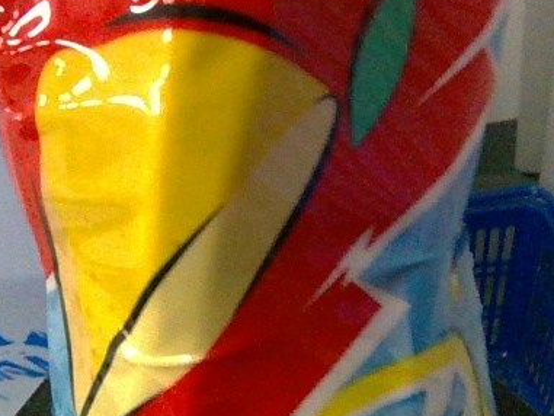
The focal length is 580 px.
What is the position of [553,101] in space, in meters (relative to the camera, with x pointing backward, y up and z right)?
(-0.635, 0.113, 0.287)

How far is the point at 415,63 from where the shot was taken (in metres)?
0.065

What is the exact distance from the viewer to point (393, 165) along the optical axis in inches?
2.64

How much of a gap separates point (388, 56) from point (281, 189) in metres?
0.019

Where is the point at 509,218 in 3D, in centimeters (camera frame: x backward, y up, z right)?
(-62.3, -1.0, 23.5)

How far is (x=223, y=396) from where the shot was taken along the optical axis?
0.062 m

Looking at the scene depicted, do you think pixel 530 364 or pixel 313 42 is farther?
pixel 530 364

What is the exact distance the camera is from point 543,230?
2.033 feet

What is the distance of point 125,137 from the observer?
0.057 m

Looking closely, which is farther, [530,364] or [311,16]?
[530,364]

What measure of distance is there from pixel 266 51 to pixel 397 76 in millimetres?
16

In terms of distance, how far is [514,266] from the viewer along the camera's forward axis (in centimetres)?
66.0

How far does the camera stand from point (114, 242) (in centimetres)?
6.0

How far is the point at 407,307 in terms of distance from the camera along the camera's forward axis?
0.069 metres

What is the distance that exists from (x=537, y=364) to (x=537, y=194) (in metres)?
0.196

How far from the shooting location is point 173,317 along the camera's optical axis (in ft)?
0.197

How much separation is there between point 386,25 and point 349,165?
0.051 feet

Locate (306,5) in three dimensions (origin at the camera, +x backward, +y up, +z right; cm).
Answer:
(-5.8, 2.1, 0.3)
